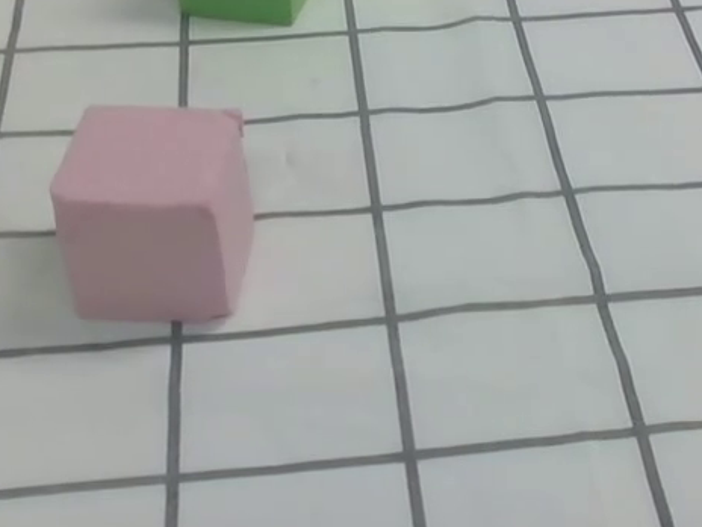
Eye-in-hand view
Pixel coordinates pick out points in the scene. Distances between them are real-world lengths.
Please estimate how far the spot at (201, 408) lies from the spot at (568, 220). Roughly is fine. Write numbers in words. Ten centimetres.
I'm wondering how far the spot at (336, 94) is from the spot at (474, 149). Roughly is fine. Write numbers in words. Five centimetres.
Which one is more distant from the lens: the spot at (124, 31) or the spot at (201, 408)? The spot at (124, 31).
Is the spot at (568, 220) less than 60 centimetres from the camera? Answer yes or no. Yes.
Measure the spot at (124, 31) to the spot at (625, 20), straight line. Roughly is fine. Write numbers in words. Fourteen centimetres.
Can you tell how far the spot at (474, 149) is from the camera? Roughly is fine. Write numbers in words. Thirty-five centimetres.
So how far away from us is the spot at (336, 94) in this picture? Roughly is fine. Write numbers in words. Thirty-eight centimetres.
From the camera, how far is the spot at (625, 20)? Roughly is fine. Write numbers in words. Forty centimetres.
